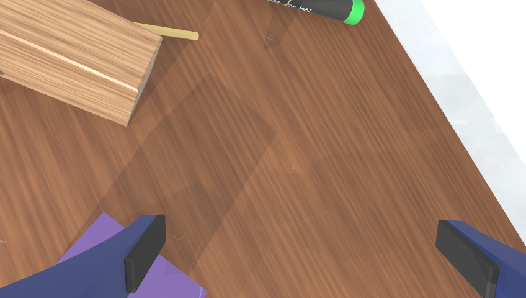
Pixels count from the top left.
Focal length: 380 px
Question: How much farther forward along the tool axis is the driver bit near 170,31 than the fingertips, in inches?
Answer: About 4.6 in along the axis.

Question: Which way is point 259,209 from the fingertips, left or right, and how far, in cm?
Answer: 1.5 cm to the left.

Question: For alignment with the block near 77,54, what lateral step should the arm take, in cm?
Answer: 8.7 cm to the left, roughly.

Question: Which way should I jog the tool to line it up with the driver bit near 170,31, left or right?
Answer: Left!

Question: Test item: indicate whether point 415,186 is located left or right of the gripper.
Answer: Right, as far as I can tell.

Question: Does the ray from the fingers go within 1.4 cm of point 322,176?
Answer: No

